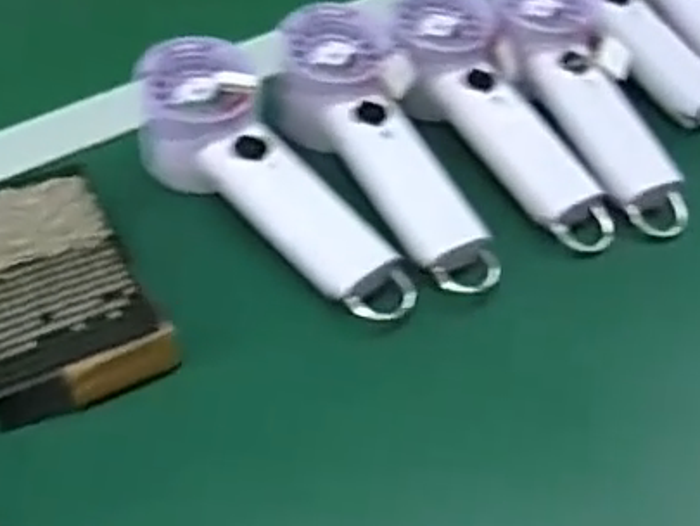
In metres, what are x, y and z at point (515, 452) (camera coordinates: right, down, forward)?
(0.094, 0.108, 0.564)

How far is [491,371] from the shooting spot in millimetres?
552

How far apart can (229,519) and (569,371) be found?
209mm

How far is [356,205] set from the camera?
21.56 inches

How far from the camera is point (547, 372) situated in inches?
22.22

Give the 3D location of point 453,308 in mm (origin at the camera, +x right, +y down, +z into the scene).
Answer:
(56, 25, 544)

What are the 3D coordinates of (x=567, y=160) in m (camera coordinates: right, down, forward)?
(0.125, -0.059, 0.577)

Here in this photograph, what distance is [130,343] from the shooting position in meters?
0.49

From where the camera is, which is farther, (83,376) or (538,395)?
(538,395)

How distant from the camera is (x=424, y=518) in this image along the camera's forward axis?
56.1 cm

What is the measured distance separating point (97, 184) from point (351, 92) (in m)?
0.15

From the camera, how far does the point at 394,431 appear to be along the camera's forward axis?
0.56 m

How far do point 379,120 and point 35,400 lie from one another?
23.9 cm

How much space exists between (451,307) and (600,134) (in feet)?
0.47

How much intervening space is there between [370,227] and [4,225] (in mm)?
190

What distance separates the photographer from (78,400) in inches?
19.00

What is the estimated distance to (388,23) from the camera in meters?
0.62

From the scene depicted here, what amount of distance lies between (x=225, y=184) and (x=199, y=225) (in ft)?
0.09

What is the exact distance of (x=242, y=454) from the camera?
554 millimetres

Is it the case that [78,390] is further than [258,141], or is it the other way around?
[258,141]

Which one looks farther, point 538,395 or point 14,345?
point 538,395
